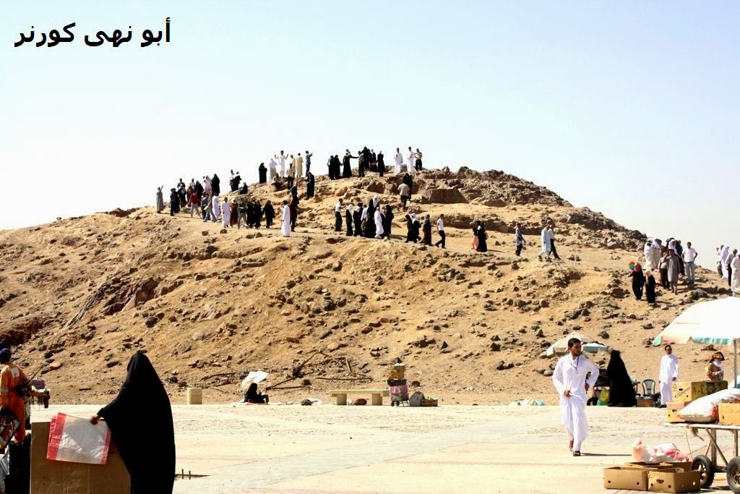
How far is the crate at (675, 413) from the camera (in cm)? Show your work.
Edge pixels: (667, 421), (690, 402)
Real size ≈ 31.8 cm
Size in pixels = √((690 - 667)² + (421 - 402)²) = 30 px
Focal length ≈ 1080 px
Distance = focal length · real size / size in pixels = 1080 · 31.8 / 30 = 1144.8 cm
